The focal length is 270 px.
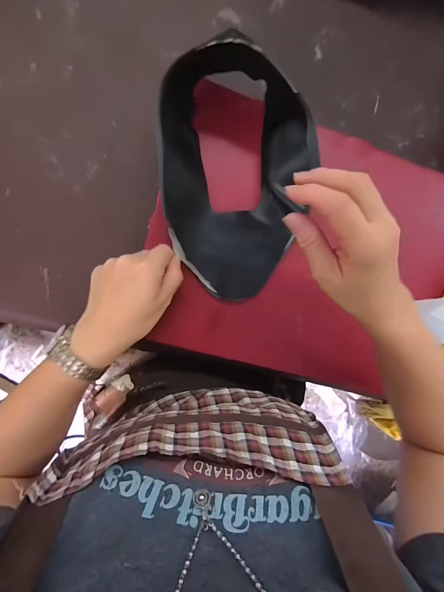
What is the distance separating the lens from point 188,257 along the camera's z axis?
30.3 cm

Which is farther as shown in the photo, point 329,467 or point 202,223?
point 202,223

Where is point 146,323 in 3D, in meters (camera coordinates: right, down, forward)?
(-0.072, 0.026, 0.258)

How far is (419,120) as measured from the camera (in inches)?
14.08

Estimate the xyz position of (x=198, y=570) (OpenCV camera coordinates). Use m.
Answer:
(-0.015, 0.168, 0.165)

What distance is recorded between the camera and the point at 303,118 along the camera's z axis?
0.860ft

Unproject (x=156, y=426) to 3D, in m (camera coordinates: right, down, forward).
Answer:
(-0.059, 0.116, 0.239)

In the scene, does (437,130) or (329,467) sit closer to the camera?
(329,467)

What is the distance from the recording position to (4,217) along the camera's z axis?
0.30m

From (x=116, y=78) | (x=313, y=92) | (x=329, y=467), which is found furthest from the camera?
(x=313, y=92)

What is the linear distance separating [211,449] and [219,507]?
0.04 meters

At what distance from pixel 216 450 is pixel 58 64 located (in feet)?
1.38

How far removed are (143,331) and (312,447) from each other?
18.7 centimetres

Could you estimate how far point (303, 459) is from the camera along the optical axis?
22.8 cm

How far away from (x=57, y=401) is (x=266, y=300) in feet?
0.81

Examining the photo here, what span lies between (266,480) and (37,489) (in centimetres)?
17.3

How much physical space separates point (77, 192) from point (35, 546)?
31.2cm

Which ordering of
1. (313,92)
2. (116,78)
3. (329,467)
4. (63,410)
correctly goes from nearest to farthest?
(329,467) → (63,410) → (116,78) → (313,92)

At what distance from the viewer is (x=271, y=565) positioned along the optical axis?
0.17 meters

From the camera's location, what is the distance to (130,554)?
0.17 metres

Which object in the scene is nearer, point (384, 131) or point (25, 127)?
point (25, 127)

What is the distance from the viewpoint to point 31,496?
0.622ft

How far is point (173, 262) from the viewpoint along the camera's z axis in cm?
28.1
